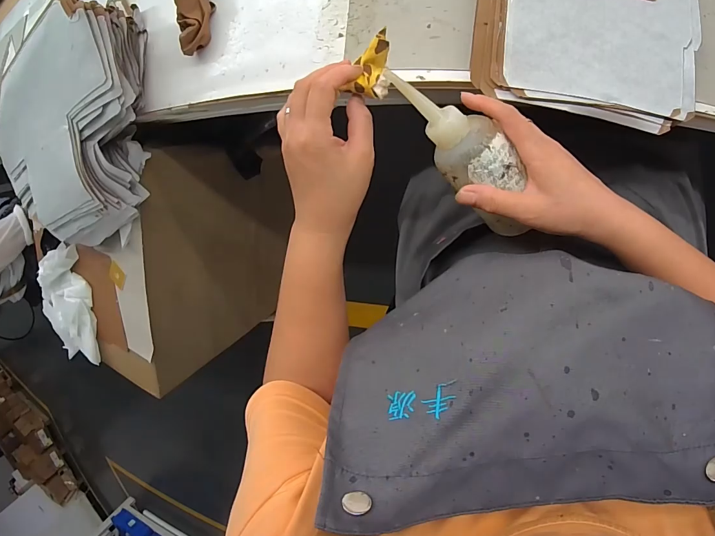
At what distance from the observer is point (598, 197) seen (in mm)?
243

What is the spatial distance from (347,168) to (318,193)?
2.7 centimetres

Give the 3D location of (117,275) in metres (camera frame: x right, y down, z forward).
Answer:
(-0.428, 0.019, 0.612)

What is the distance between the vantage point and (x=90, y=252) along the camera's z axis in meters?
0.634

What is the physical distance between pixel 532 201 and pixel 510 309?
8.8 cm

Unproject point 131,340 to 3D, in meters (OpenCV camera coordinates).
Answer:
(-0.427, 0.137, 0.651)

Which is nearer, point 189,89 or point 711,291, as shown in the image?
point 711,291

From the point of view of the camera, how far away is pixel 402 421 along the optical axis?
20.3 centimetres

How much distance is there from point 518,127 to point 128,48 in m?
0.488

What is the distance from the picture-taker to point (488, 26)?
28.5 cm

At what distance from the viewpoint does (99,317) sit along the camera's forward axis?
0.682 meters

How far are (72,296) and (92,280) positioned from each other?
0.181ft

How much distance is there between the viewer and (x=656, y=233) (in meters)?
0.233

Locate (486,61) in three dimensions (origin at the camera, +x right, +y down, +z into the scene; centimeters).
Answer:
(10.5, -17.7, 29.3)

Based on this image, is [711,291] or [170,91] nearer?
[711,291]

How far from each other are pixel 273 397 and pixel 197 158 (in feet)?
2.161

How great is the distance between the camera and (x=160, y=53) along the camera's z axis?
43.8 cm

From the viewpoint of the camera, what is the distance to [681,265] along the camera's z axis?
0.227 metres

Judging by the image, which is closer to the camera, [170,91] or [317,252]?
[317,252]

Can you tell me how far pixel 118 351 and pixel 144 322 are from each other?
0.514 ft

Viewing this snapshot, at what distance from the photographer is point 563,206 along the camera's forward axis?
24.7cm
